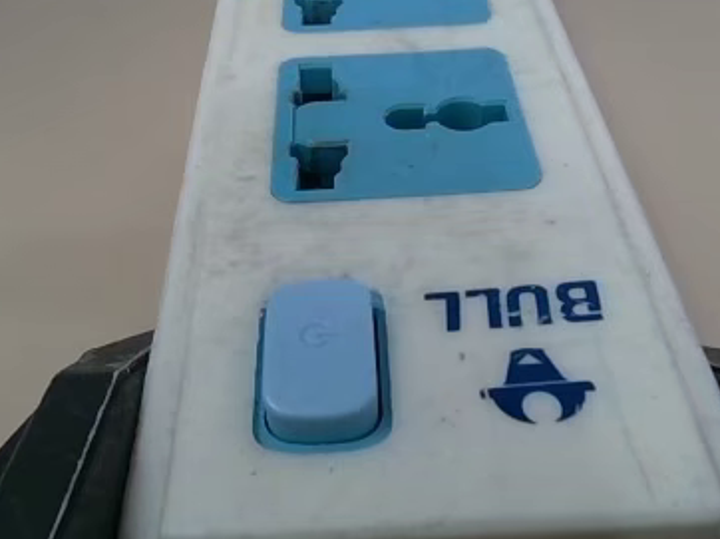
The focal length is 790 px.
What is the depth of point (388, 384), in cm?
7.4
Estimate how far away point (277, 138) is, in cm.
10.3
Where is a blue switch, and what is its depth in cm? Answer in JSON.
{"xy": [317, 374], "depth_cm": 7.1}
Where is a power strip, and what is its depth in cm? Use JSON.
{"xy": [436, 434], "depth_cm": 7.0}
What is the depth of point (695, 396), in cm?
7.2
